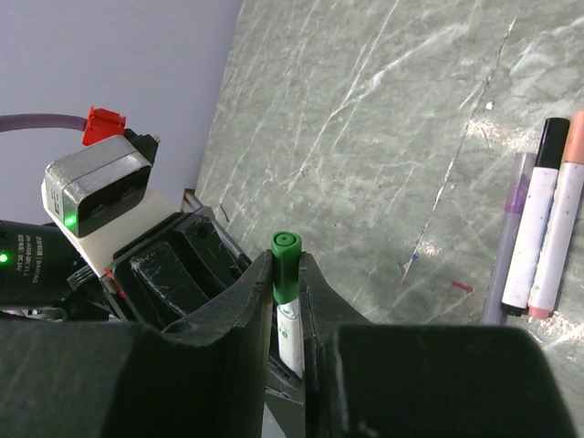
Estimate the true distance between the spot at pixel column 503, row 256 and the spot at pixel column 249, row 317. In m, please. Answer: The distance is about 0.202 meters.
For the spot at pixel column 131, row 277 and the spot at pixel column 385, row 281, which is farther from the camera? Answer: The spot at pixel column 385, row 281 is deeper.
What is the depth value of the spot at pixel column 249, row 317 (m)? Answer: 0.083 meters or so.
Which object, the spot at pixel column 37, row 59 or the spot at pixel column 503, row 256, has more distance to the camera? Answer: Looks like the spot at pixel column 37, row 59.
